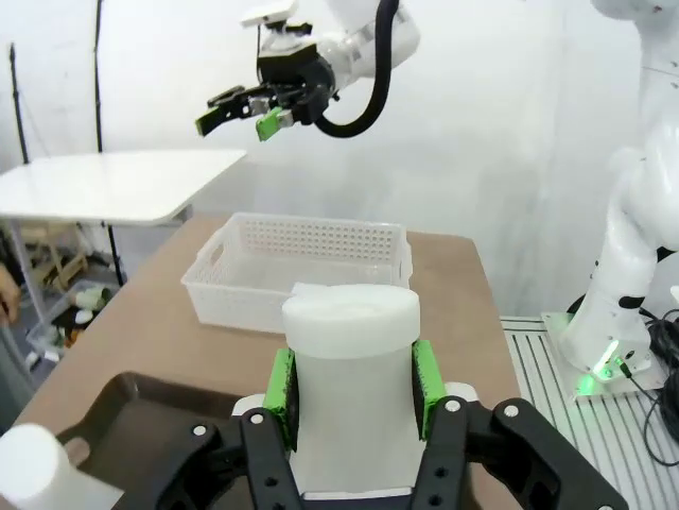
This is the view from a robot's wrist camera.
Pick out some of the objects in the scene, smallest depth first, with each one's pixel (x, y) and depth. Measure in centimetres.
dark brown tray: [119, 440]; 32.7 cm
white plastic basket: [243, 275]; 60.2 cm
white folding table: [140, 188]; 98.4 cm
clear plastic bin: [38, 337]; 148.2 cm
wooden stool: [40, 234]; 197.9 cm

